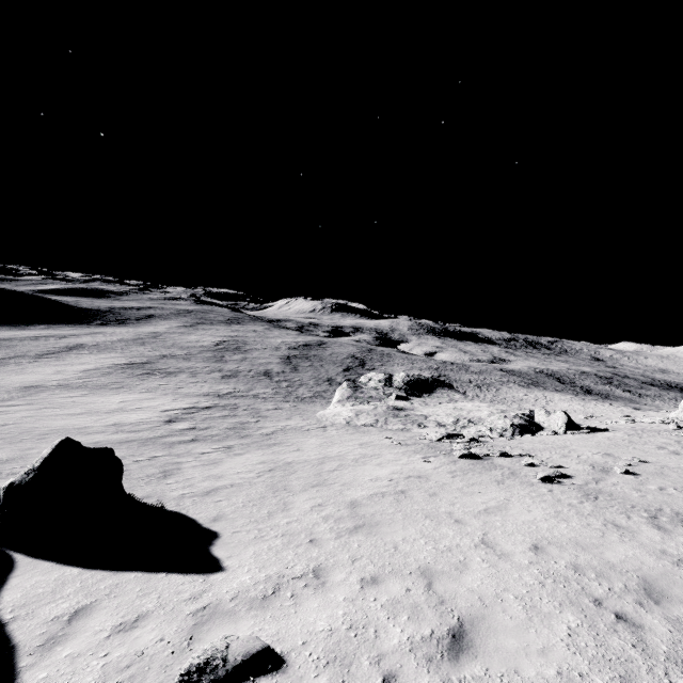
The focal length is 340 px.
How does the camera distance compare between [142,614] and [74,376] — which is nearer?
[142,614]

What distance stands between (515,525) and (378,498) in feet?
13.5

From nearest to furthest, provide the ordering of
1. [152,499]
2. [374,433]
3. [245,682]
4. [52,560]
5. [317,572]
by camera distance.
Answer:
1. [245,682]
2. [317,572]
3. [52,560]
4. [152,499]
5. [374,433]

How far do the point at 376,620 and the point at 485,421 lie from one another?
2829 cm

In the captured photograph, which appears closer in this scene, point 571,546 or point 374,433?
point 571,546

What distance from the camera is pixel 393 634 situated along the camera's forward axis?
17.1 ft

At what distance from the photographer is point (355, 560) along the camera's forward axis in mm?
7430

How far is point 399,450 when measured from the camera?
19812 mm

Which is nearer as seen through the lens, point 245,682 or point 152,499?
point 245,682

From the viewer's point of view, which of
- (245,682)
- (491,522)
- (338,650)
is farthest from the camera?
(491,522)

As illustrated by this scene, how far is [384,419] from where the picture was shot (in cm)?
3278

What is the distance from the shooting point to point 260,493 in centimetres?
1188

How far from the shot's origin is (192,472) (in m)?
14.4

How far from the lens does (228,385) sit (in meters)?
50.3

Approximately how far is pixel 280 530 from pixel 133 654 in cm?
433

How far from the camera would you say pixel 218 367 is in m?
63.4

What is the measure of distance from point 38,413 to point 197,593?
2916cm

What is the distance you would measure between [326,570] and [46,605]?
16.3 feet

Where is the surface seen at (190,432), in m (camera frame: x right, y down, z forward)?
(-10.18, 6.15, 23.02)

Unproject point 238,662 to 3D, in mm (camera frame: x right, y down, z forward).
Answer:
(-1370, 4266, 4543)

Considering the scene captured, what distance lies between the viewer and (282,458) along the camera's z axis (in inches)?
677

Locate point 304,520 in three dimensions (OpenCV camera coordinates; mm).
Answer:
(-1038, 5038, 9625)

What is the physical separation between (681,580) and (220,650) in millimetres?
8537
